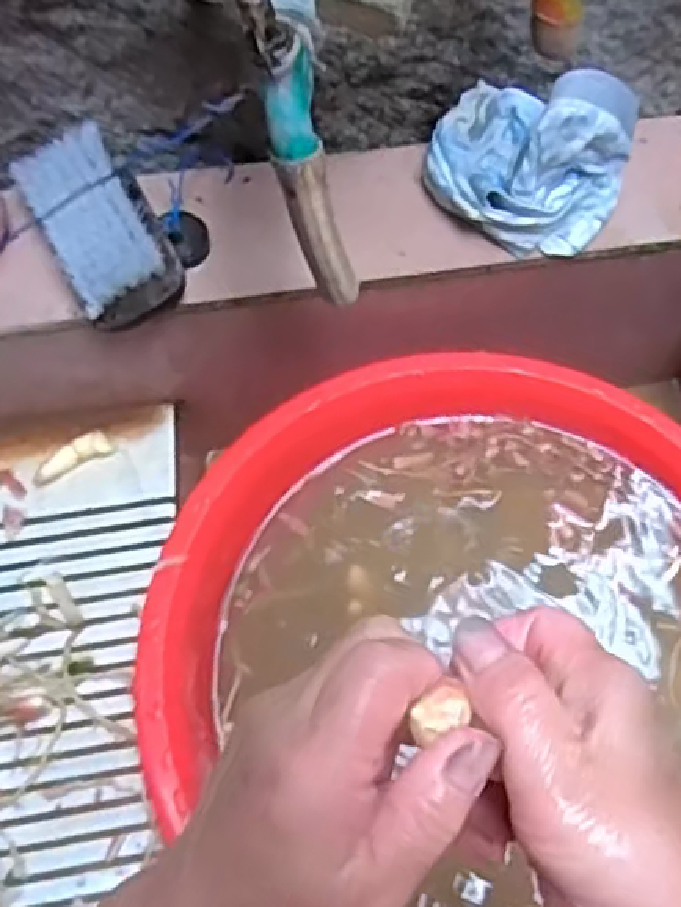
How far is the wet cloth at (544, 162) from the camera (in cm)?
55.2
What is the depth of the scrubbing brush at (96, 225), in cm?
52.7
